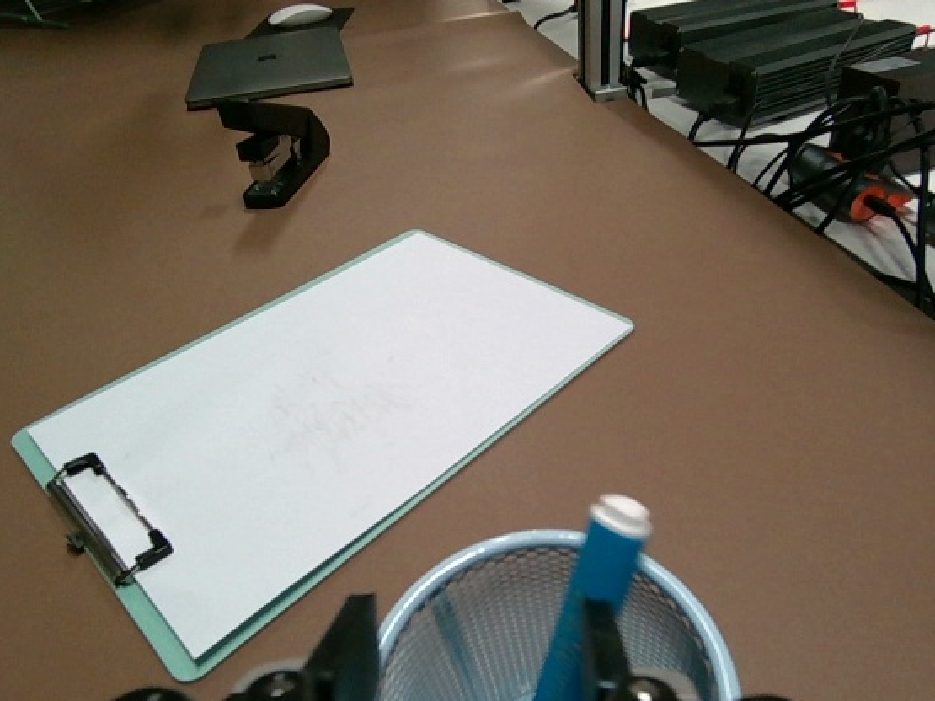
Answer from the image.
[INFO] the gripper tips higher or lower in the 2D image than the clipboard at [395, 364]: Lower.
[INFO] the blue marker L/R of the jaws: Right.
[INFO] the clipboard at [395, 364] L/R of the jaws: Left.
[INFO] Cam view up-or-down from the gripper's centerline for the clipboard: Up.
